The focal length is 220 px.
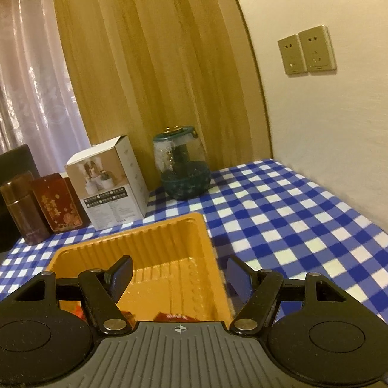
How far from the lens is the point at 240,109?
0.605 meters

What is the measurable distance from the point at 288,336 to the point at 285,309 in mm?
192

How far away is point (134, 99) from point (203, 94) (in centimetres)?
18.4

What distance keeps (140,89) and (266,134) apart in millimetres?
390

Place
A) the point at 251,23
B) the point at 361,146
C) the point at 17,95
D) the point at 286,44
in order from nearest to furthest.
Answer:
the point at 361,146
the point at 286,44
the point at 251,23
the point at 17,95

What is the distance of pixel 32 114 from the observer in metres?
1.204

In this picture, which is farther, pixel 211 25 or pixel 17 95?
pixel 17 95

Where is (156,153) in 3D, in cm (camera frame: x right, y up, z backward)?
(-8.9, 9.6, -51.8)

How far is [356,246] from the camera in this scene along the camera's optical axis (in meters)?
0.274

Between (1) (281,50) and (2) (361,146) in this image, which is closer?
(2) (361,146)

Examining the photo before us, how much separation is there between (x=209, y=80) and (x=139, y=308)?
56.6cm

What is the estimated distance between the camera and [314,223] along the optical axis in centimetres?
35.5

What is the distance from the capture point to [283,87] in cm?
48.5

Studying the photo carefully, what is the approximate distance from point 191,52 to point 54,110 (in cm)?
119.6

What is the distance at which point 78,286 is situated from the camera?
3.06 inches

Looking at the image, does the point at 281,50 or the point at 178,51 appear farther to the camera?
the point at 178,51

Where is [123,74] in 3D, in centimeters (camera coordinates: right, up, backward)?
(-18.1, 32.0, -51.2)

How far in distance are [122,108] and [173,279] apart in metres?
0.455

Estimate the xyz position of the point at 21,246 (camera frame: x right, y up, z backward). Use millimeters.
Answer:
(-526, -153, -519)

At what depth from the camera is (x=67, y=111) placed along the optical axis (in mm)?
1263

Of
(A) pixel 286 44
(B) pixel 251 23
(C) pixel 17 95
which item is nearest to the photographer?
(A) pixel 286 44

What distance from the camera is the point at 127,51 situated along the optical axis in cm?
48.7

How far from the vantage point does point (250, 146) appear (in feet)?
2.147
